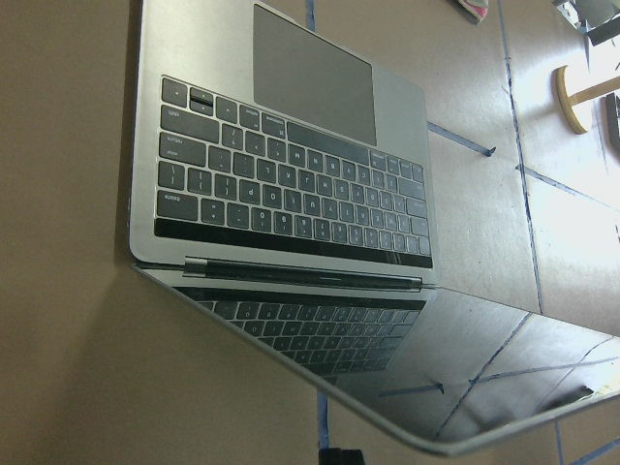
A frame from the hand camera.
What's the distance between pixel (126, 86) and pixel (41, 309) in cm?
14.2
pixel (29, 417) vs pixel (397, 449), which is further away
pixel (397, 449)
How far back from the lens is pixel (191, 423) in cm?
26.7
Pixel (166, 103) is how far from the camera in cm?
28.8
